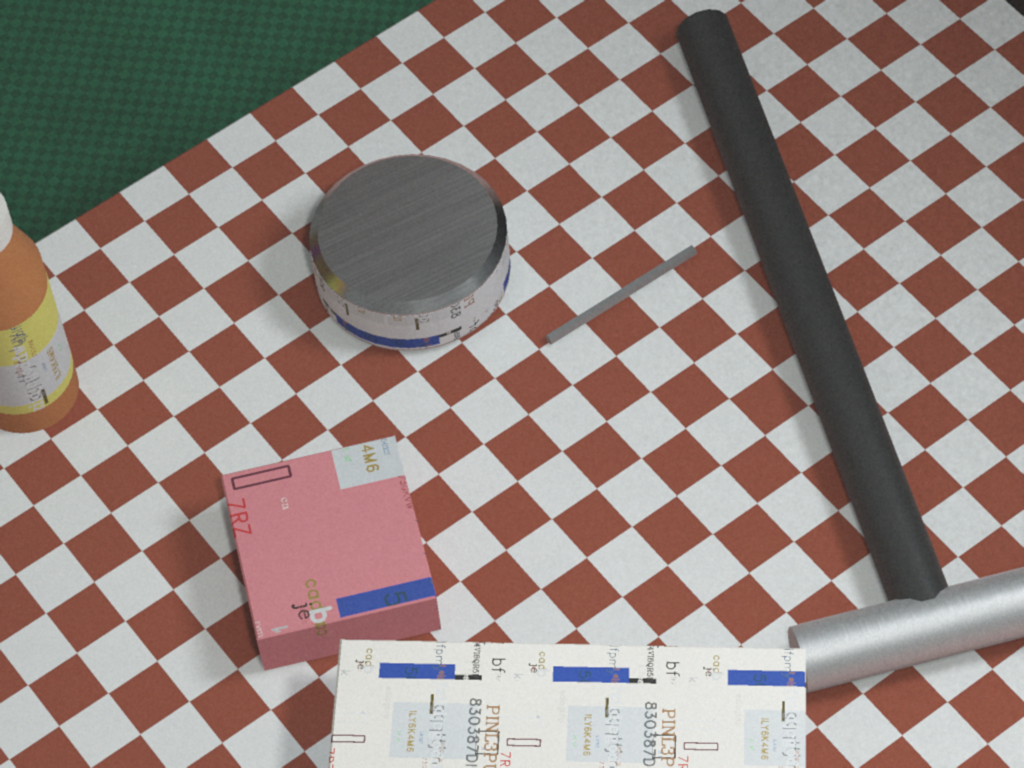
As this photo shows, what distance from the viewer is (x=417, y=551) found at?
4.138ft

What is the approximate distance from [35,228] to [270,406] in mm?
1223

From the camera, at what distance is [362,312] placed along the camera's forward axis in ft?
4.355

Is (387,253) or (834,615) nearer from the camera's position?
(834,615)

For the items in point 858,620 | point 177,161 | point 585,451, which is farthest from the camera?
point 177,161

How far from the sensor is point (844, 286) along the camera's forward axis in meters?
1.355

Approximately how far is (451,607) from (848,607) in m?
0.161

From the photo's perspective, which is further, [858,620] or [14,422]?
[14,422]

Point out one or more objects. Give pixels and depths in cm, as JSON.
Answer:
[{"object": "box", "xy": [330, 552], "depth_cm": 126.3}]

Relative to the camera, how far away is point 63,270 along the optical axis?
1382 millimetres

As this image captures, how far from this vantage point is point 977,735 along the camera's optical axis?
4.046ft

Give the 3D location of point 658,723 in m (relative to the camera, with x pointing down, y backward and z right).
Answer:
(0.111, -1.025, 0.048)

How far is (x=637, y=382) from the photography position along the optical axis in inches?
52.48

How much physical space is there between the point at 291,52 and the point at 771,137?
50.28 inches

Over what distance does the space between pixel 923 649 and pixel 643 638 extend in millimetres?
113

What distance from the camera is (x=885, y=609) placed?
4.061 ft

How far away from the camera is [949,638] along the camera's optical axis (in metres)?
1.234

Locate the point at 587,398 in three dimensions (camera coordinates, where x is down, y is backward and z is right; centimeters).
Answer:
(0.6, -133.0, 3.2)
